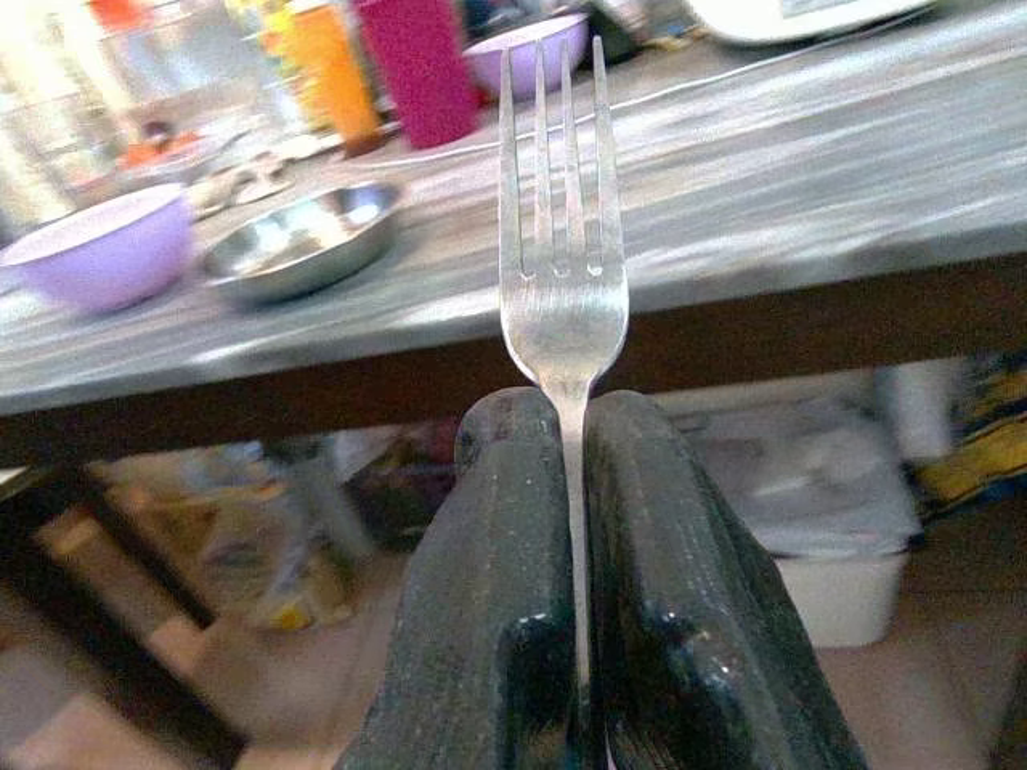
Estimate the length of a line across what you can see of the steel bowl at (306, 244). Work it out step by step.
Real size ≈ 13.0 cm
Opposite edges: (209, 285), (397, 207)
Size in pixels = √((397 − 209)² + (285 − 207)²) = 204 px
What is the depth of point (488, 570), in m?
0.060
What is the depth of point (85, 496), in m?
0.985
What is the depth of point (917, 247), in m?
0.284
